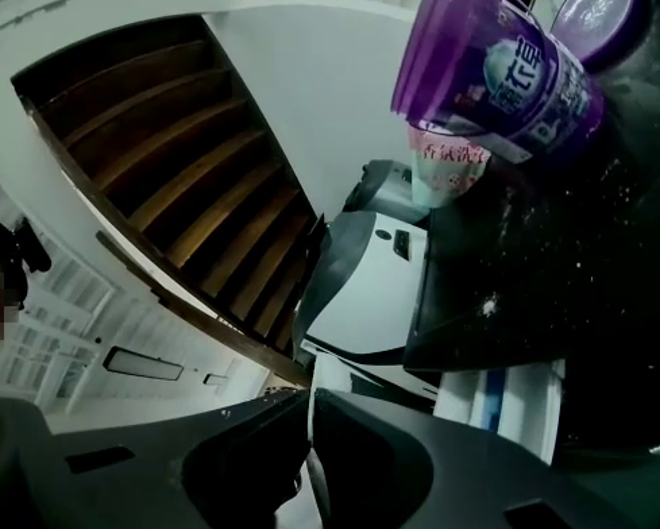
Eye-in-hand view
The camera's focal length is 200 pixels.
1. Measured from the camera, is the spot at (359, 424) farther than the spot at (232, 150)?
no
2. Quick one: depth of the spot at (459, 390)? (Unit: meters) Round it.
0.22 m
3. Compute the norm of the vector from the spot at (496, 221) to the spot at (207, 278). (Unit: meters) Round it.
1.34 m
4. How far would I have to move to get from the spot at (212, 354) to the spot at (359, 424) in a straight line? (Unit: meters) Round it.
4.28 m
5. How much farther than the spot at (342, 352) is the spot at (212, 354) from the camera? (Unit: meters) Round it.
2.69 m
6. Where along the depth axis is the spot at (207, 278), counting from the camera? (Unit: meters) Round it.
1.14 m
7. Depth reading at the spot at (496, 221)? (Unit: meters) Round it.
0.21 m
